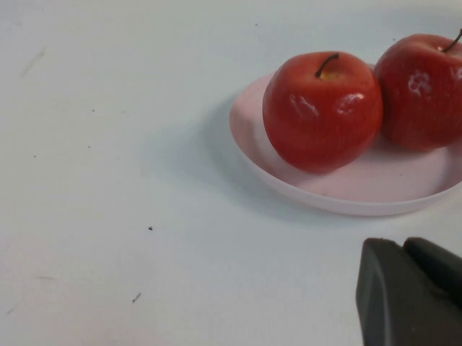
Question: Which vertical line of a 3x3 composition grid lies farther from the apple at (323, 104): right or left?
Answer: left

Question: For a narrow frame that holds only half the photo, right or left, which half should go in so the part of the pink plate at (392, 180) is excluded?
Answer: left

